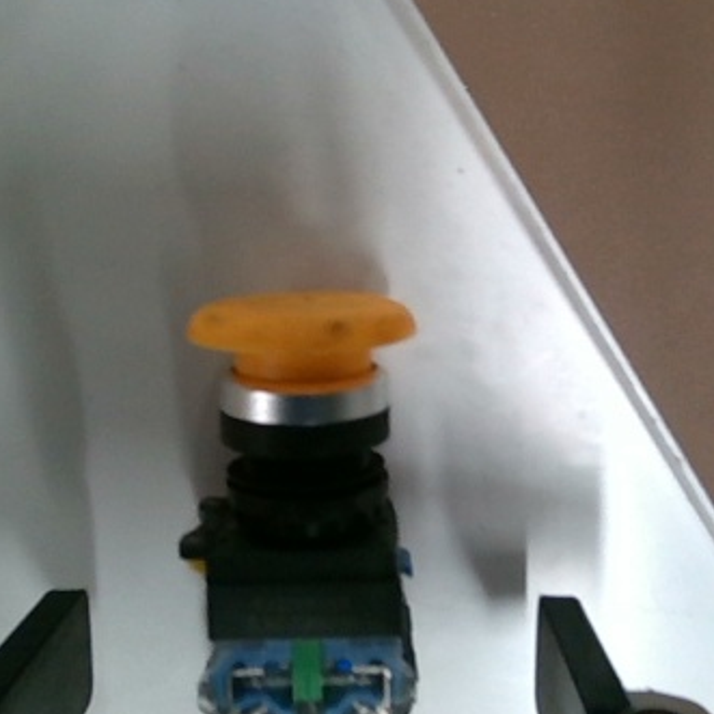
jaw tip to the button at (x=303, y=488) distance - 3.6cm
